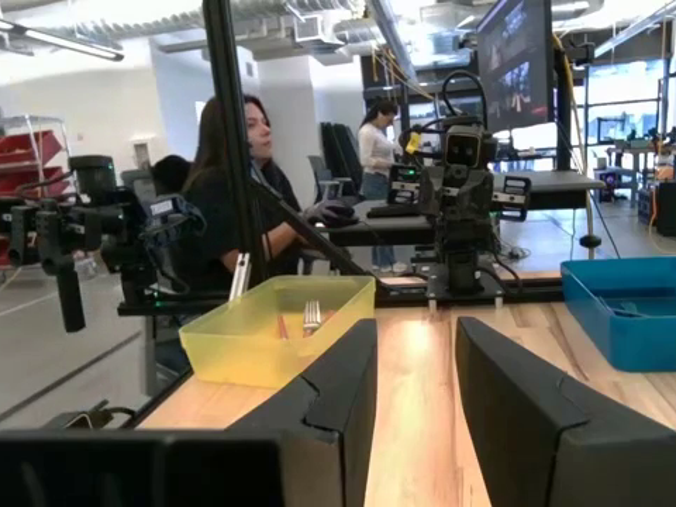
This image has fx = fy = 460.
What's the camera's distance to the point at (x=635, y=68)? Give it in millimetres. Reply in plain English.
The range from the camera to the point at (x=635, y=68) is 4556 millimetres.

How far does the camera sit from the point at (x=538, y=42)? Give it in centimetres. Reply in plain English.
The point at (x=538, y=42) lies at roughly 100.7 centimetres from the camera.

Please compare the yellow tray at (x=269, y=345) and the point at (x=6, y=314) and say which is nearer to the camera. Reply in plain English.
In this photo, of the yellow tray at (x=269, y=345) and the point at (x=6, y=314), the one closer to the camera is the yellow tray at (x=269, y=345).

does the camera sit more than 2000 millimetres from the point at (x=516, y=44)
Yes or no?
no

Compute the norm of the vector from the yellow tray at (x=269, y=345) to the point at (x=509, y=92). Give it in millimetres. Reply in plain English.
Straight-line distance, the yellow tray at (x=269, y=345) to the point at (x=509, y=92): 1043 millimetres.

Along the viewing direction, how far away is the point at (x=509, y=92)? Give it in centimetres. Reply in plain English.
Along the camera's viewing axis, the point at (x=509, y=92) is 122.4 centimetres out.

